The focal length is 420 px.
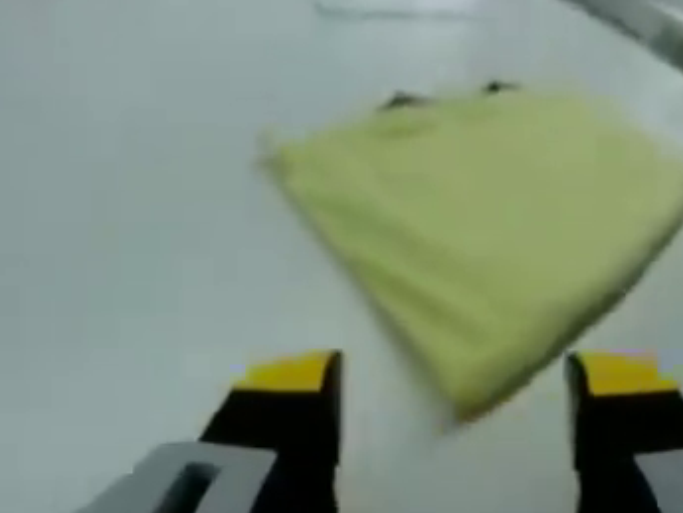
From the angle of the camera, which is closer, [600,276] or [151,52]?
[600,276]

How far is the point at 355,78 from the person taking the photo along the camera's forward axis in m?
0.367

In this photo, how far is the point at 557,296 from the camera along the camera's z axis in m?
0.223

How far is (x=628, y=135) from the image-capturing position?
0.360 metres

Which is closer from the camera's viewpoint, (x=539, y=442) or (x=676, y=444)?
(x=676, y=444)

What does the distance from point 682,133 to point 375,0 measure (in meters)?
0.485

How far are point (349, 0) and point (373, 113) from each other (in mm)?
308

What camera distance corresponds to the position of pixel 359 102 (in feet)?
1.121

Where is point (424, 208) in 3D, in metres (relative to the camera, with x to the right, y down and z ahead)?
(0.051, -0.029, 0.255)

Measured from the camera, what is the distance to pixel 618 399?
0.247 ft

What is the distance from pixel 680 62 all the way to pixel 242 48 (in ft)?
7.650

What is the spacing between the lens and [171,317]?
7.85 inches

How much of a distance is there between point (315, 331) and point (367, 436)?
0.057 meters

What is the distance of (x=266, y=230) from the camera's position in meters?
0.242

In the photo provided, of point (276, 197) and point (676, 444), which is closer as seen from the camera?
point (676, 444)

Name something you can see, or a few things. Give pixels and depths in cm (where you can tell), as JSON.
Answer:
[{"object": "white table", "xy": [38, 210]}, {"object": "yellow garment", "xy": [487, 226], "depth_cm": 25.4}]

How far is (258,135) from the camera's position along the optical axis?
0.968ft

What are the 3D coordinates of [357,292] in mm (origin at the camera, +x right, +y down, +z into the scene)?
(8, 19, 222)
